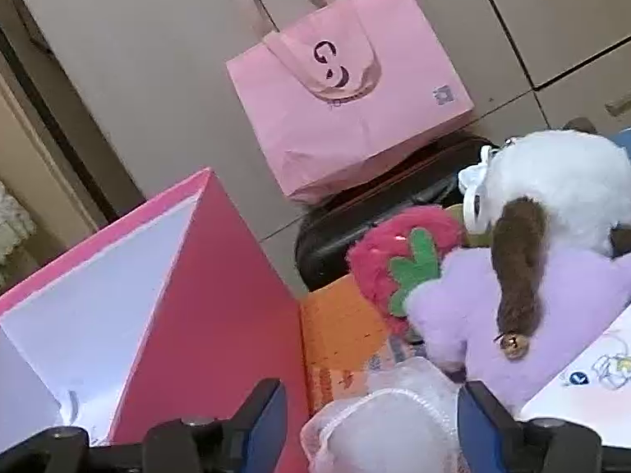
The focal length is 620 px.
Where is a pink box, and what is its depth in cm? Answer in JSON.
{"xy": [194, 320], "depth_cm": 22.5}
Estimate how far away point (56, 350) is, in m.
0.403
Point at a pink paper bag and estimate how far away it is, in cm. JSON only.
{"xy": [350, 90], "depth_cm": 90.3}
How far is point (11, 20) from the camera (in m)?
1.119
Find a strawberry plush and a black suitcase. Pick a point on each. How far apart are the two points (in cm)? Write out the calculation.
Strawberry plush: pixel (391, 254), depth ≈ 29.4 cm
Black suitcase: pixel (407, 181), depth ≈ 91.6 cm
Offset in the image plane ≈ 12.0 cm
Depth offset = 91.6 - 29.4 = 62.2 cm
Distance = √(offset in the image plane² + depth offset²) = √(12.0² + 62.2²) = 63.3 cm
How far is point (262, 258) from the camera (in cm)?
37.8
